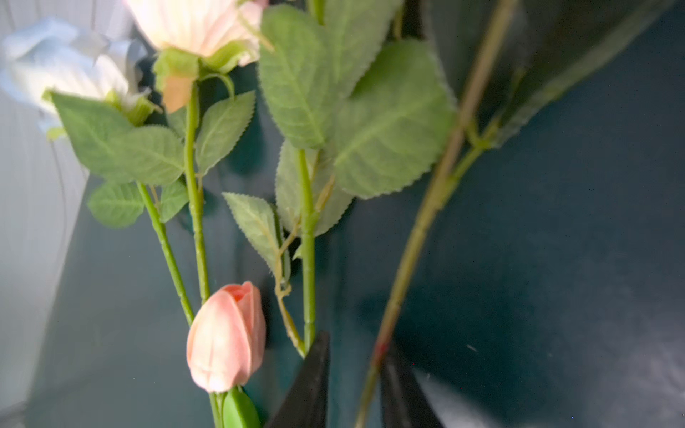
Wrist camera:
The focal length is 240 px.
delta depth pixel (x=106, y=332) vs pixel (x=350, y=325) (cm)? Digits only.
15.8
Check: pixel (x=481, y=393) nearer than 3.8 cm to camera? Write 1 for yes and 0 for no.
0
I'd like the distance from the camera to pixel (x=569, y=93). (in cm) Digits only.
7.2
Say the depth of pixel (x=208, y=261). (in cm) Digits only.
16.4
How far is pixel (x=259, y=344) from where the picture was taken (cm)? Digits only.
12.3
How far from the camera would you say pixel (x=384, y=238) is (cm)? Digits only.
10.2
